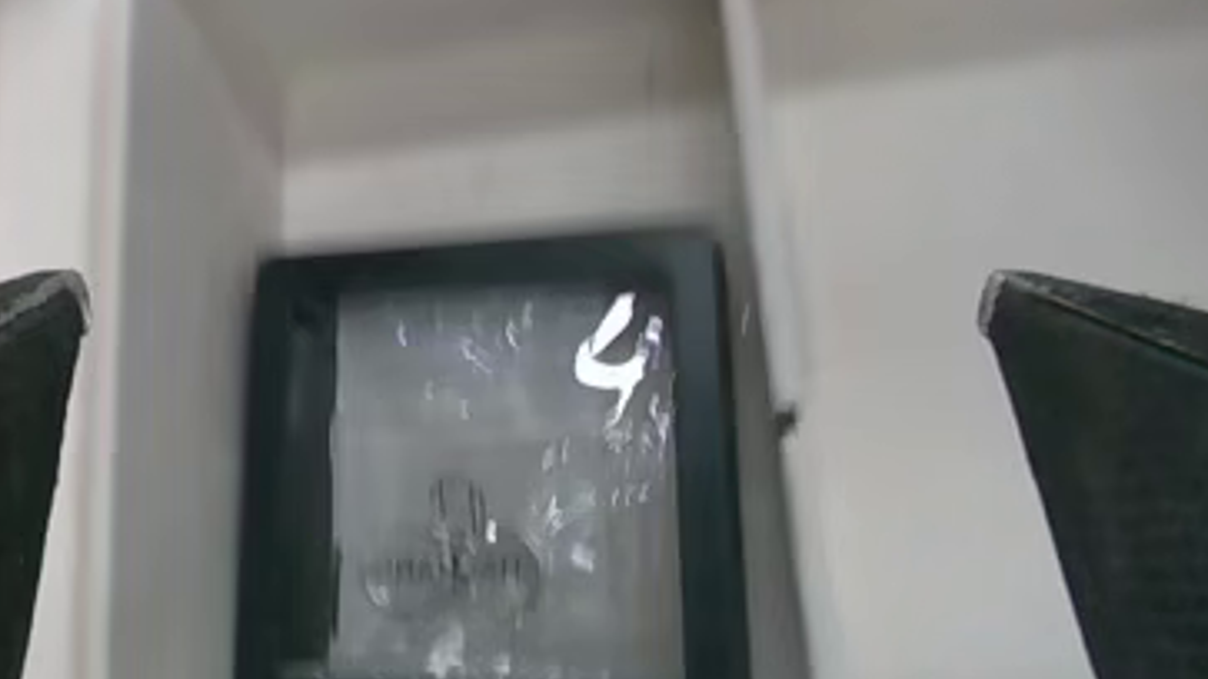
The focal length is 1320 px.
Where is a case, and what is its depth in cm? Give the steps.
Position in the image: (494, 480)
Endpoints: (241, 489), (737, 489)
Apparent size = 737 - 241 = 496 px
True size ≈ 7.2 cm
Distance from the camera = focal length · true size / apparent size = 1320 · 7.2 / 496 = 19.2 cm
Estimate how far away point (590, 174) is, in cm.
21.2
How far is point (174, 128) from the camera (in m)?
0.19
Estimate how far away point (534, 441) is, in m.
0.19
